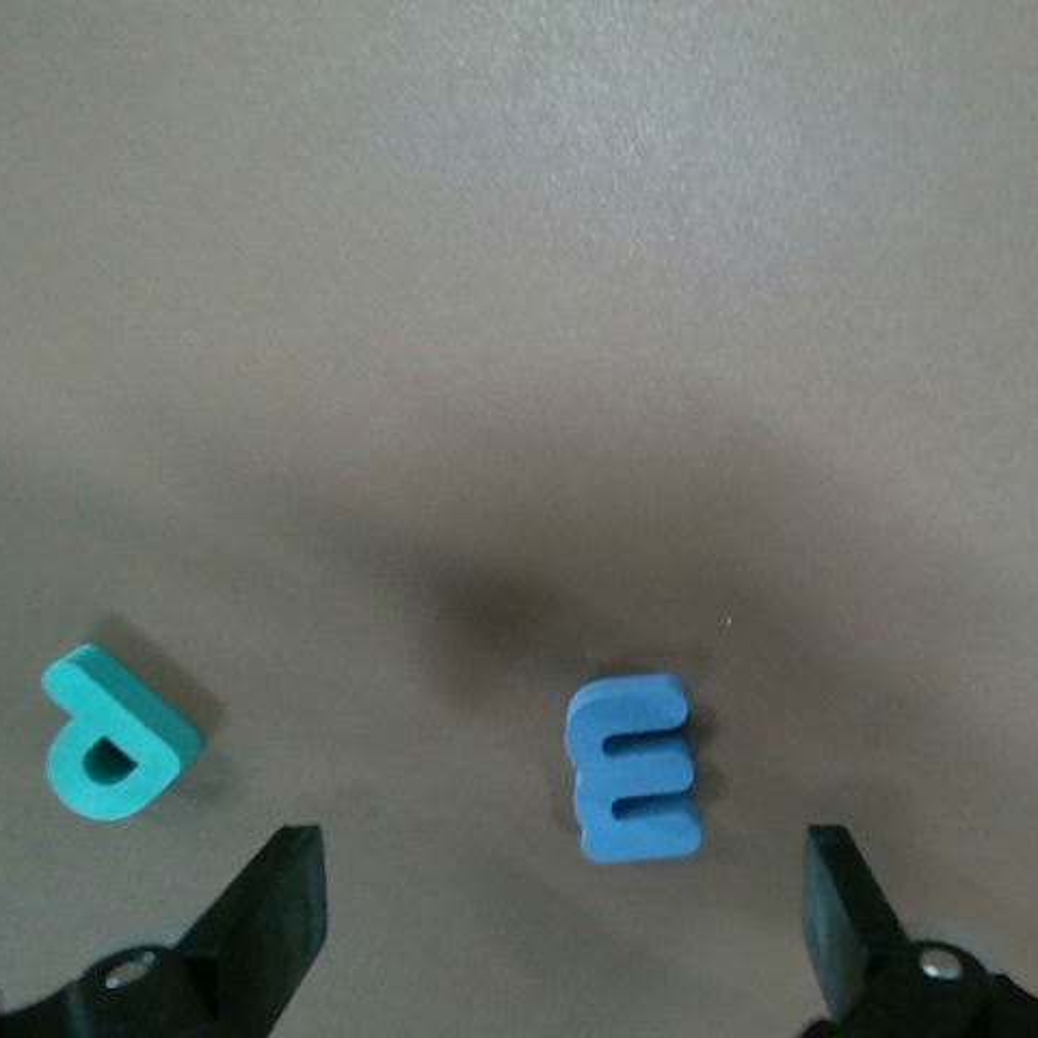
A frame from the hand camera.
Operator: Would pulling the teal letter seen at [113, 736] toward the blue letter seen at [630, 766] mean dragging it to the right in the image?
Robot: Yes.
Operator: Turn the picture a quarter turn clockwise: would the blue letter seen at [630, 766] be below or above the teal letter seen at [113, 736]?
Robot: Below.
